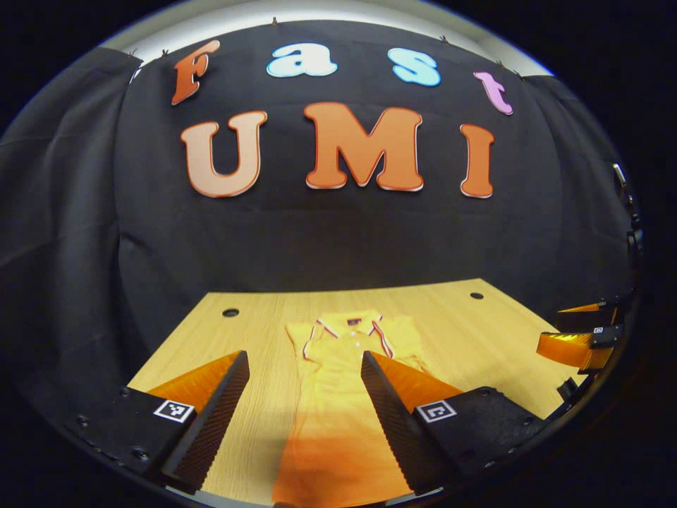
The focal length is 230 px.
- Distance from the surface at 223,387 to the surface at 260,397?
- roughly 301 mm
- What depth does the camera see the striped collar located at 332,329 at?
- The striped collar located at 332,329 sits about 534 mm away.
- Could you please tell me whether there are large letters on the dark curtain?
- Yes, there are large letters on the dark curtain.
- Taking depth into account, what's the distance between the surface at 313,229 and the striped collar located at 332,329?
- Around 340 mm, point to point.
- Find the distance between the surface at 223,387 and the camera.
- Maybe 82 mm.
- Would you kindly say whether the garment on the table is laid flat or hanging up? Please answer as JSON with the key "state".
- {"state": "laid flat"}
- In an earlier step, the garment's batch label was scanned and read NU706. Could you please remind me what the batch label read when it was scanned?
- It read NU706.
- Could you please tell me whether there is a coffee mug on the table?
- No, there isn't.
